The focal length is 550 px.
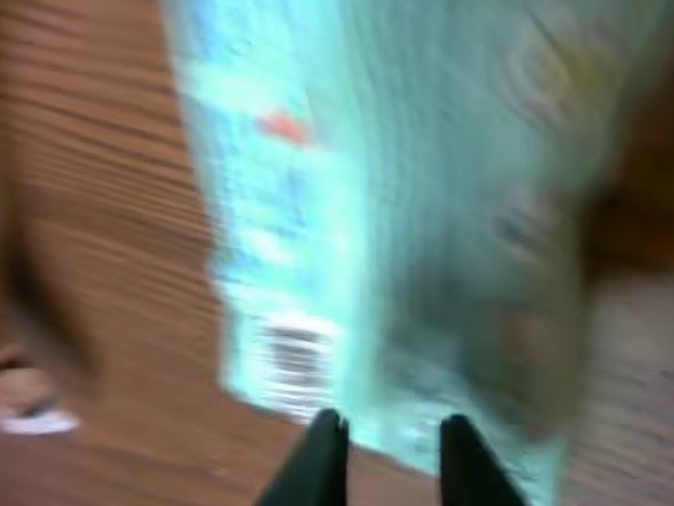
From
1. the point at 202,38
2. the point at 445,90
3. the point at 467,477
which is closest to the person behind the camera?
the point at 467,477

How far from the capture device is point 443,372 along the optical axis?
123 millimetres

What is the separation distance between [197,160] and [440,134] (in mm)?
62

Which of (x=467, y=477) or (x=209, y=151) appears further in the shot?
(x=209, y=151)

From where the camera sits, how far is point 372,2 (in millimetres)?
96

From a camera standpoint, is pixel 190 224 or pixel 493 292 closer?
pixel 493 292

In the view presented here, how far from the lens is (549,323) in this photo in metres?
0.106

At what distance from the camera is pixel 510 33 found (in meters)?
0.087

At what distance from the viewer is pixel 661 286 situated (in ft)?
0.304

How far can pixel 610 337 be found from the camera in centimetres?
10.2

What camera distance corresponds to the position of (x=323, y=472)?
7.2 cm

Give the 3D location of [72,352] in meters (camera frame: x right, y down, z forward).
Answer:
(-0.088, 0.033, 0.199)

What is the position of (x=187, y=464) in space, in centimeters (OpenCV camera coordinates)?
(-5.0, 7.1, 19.6)

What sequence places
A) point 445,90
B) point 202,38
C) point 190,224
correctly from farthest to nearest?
point 190,224, point 202,38, point 445,90

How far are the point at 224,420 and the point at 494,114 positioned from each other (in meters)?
0.126

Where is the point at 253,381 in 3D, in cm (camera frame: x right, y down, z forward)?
(-2.2, 3.5, 15.8)

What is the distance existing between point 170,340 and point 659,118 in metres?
0.141

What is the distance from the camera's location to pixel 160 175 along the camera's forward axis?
0.142 metres

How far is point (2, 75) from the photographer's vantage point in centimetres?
15.5

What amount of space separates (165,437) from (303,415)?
0.213ft

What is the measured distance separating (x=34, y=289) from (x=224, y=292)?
0.268 feet

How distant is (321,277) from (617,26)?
0.079 meters

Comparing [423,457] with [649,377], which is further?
[423,457]
